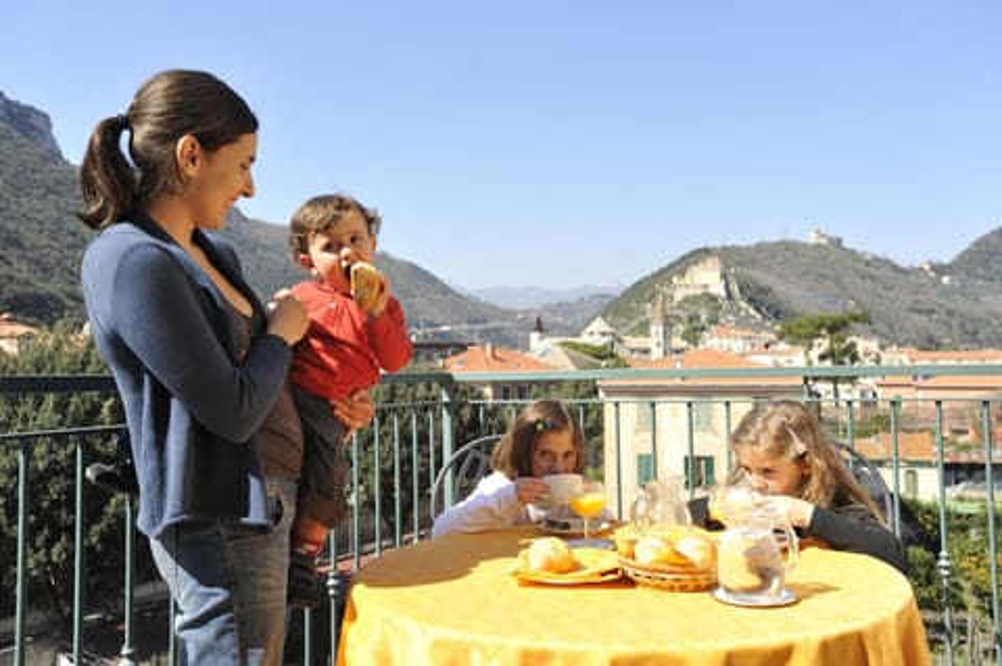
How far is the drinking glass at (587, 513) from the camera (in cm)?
183.5
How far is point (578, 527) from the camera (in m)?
1.95
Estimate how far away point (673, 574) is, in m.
1.40
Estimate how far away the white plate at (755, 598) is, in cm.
130.5
